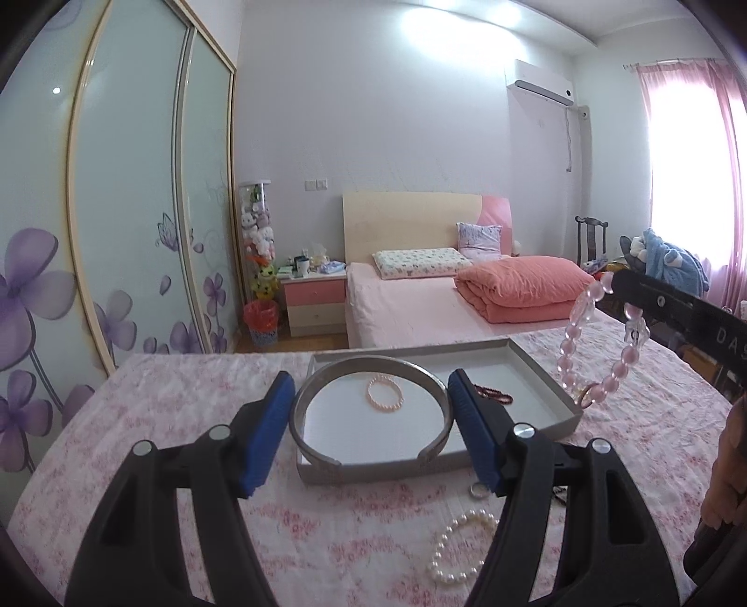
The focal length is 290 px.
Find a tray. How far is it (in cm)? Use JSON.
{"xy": [377, 445], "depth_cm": 29.1}
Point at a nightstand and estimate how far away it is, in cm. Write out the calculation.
Location: (315, 298)
Endpoints: (313, 272), (318, 334)
Size in pixels = √((318 − 313)² + (334 − 272)²) = 62 px
Physical size ≈ 46.7 cm
Depth = focal length × physical size ÷ size in pixels = 290 × 46.7 ÷ 62 = 218.4 cm
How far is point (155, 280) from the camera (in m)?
1.03
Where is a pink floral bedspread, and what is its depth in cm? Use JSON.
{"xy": [354, 544], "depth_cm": 17.8}
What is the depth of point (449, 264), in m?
1.90
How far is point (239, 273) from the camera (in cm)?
215.2
